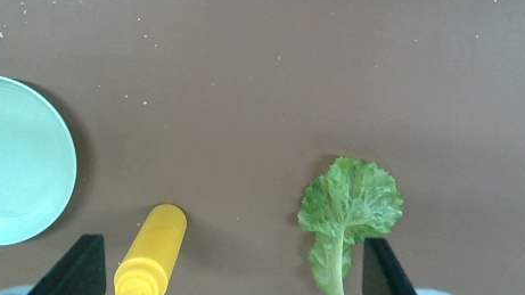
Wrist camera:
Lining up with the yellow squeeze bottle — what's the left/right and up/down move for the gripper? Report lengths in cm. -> In the wrist camera view, aligning the jaws with the yellow squeeze bottle takes a move of 9.6 cm to the left and 12.9 cm down.
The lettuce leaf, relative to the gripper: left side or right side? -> Relative to my fingers, the lettuce leaf is on my right.
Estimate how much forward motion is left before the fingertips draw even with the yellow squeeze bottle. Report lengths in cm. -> The gripper's remaining advance to be level with the yellow squeeze bottle is 21.1 cm.
